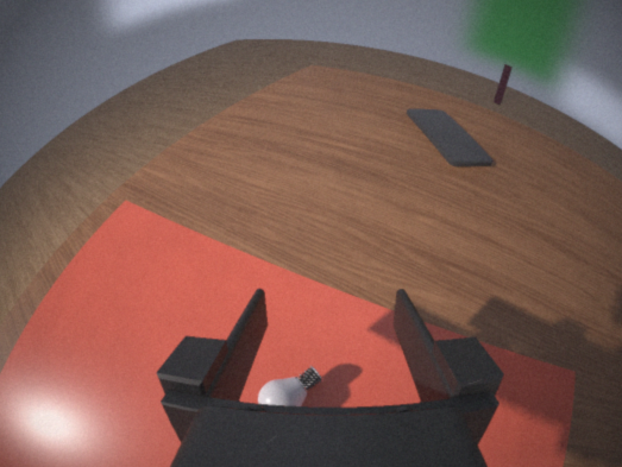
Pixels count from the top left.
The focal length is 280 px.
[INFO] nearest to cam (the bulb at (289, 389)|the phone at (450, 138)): The bulb
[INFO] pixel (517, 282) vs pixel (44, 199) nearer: Pixel (517, 282)
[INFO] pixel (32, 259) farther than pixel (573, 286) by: 104.4 centimetres
